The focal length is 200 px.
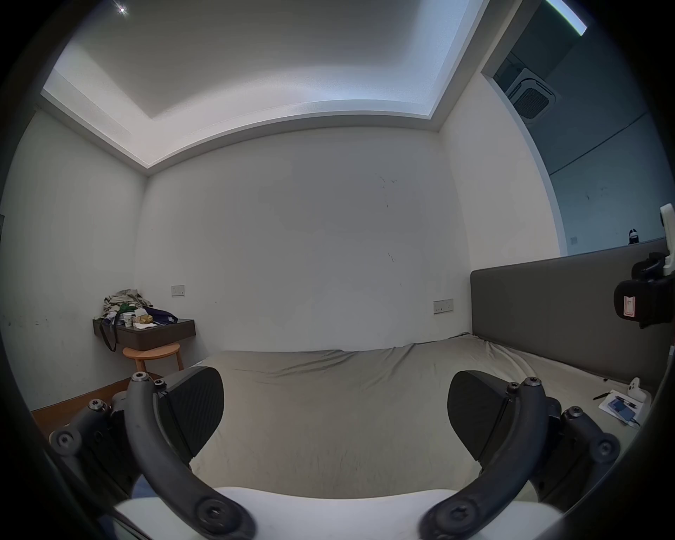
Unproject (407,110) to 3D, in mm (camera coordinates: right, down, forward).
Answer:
(654, -1520, 1411)

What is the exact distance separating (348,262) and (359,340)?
551 mm

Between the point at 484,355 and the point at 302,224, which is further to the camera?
the point at 302,224

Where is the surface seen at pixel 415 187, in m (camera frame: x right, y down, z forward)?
(0.621, -0.667, 1.434)

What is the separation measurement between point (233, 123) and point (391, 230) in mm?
1782

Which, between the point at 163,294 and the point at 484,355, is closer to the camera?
the point at 484,355

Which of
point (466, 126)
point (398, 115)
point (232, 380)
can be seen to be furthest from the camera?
point (398, 115)

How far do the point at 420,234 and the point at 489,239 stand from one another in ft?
1.714

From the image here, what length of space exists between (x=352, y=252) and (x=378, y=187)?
0.558 metres

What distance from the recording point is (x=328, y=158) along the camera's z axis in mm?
1463

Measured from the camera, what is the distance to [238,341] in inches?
53.34

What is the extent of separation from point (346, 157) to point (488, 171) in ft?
3.568

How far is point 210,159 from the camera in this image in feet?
4.842

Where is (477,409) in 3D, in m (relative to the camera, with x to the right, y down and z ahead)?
(0.059, 0.058, 0.058)

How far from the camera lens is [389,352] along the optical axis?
1.236m

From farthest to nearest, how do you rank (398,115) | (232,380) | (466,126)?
(398,115)
(466,126)
(232,380)

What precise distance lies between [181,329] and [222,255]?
2.216ft

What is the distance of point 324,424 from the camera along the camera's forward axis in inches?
21.76

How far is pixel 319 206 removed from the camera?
4.693 feet

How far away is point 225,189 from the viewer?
144.9 centimetres

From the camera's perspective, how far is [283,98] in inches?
55.33

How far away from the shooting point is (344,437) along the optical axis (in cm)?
48.0

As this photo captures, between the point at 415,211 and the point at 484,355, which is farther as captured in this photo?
the point at 415,211
